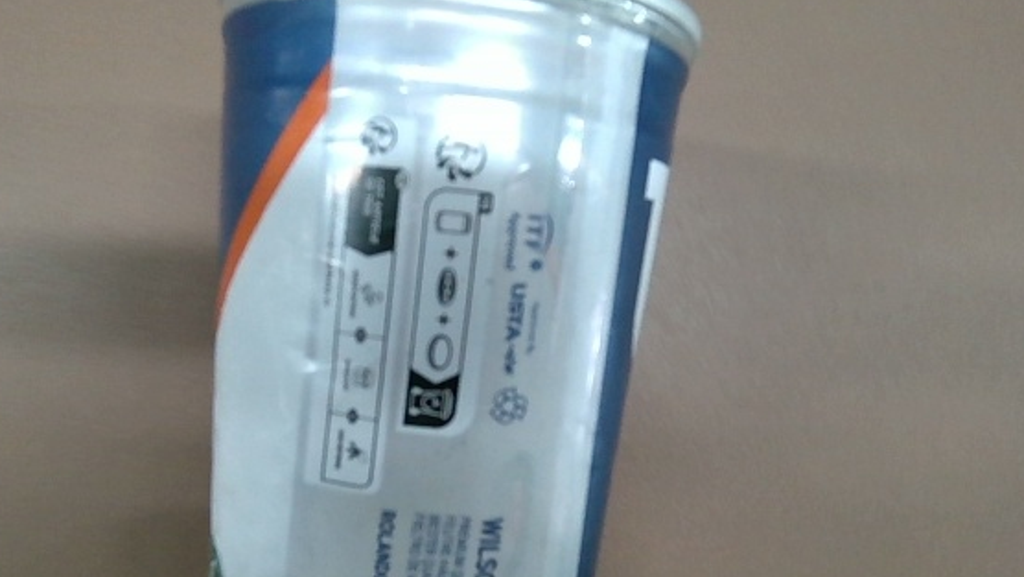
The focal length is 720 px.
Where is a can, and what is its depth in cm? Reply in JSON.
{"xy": [450, 109], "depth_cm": 8.8}
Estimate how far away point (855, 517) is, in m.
0.206
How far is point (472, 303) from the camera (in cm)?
9.2
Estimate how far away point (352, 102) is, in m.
0.087
